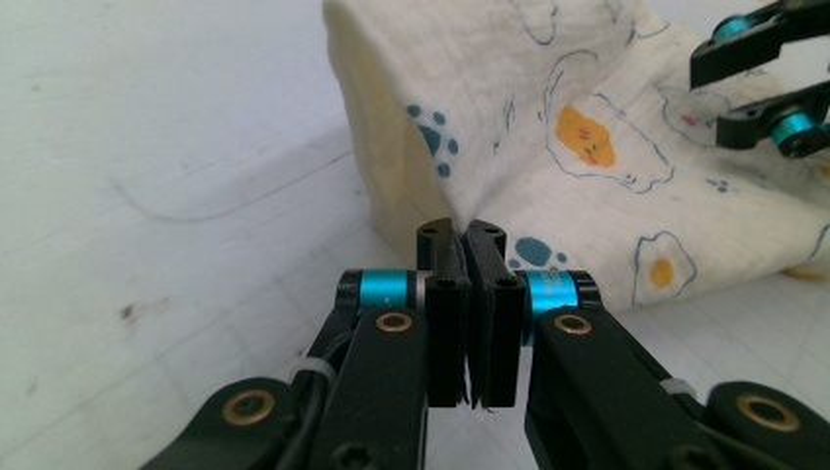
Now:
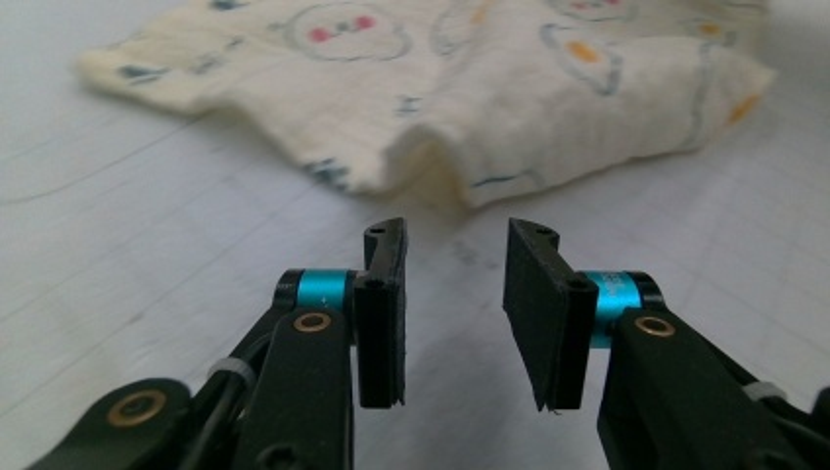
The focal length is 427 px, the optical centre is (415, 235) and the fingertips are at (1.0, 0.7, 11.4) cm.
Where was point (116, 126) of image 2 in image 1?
[272, 154]
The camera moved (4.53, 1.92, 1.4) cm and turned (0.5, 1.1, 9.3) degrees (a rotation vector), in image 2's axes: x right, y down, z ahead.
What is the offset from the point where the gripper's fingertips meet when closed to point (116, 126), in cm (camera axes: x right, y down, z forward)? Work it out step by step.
In image 1: (272, 154)
Lens distortion: small
Without the rotation = (272, 154) rotated by (-0.5, -1.1, -9.3) degrees = (252, 182)
Shift in x = 252 - 116 = 136 px
Pixels from centre = 252 - 415 = -163 px
Depth = (focal length × move right - pixels from centre × move ahead) / shift = (427 × 4.53 - (-163) × 1.4) / 136 = (1934.31 - (-228.2)) / 136 = 2162.51 / 136 = 15.9 cm
Right of the camera ≈ -11.3 cm
Down from the camera ≈ -4.1 cm
Offset = (right, down, depth) - fingertips = (-11.3, -4.1, 15.9) - (1.0, 0.7, 11.4) = (-12.3, -4.8, 4.5) cm
If I closed now, would that point be between the fingertips? no
